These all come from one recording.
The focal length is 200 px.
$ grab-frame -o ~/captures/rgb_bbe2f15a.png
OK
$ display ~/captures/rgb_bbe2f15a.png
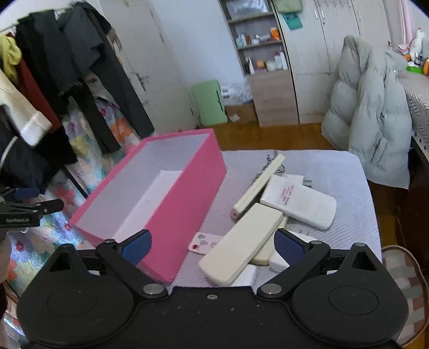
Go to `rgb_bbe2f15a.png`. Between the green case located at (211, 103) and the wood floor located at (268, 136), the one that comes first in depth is the wood floor.
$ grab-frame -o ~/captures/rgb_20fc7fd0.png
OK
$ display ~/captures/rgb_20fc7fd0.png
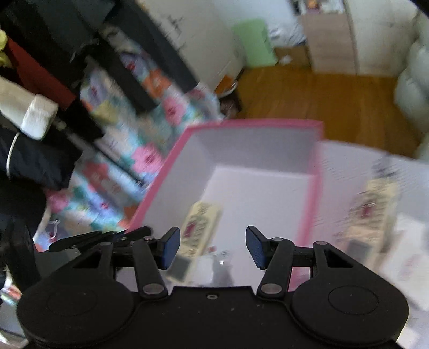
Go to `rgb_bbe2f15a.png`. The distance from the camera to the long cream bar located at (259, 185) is 31.9cm.
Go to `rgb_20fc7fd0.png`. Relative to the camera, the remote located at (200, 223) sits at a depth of 31.3cm.
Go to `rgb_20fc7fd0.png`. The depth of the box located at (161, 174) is 28.6cm.
